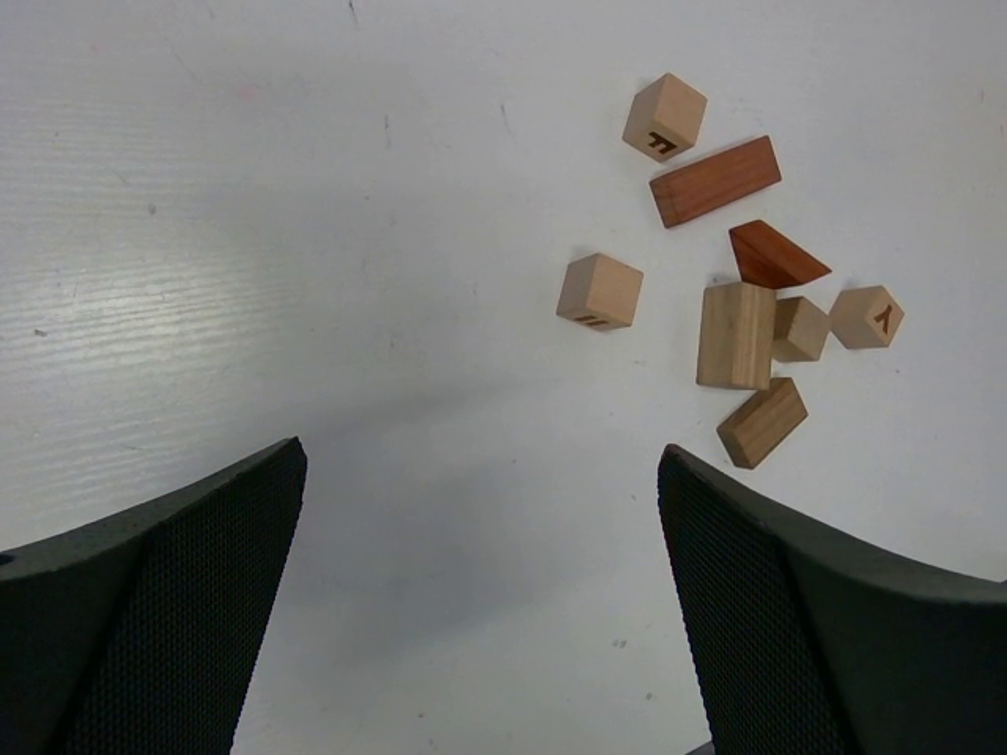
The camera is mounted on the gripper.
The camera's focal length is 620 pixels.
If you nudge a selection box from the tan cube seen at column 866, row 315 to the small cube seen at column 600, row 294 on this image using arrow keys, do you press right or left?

Left

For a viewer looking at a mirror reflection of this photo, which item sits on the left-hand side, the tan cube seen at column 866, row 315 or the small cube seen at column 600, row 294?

The tan cube

